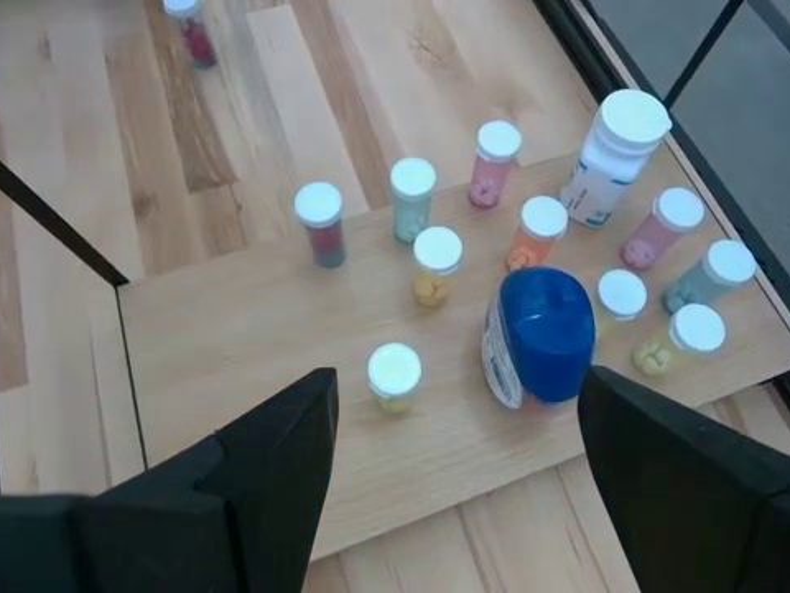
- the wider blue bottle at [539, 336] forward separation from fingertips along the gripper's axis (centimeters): 12.7
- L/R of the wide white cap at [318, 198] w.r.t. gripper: left
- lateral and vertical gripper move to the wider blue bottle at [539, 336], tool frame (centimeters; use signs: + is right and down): 4.7, 4.7
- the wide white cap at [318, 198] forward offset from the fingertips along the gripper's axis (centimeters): 20.8
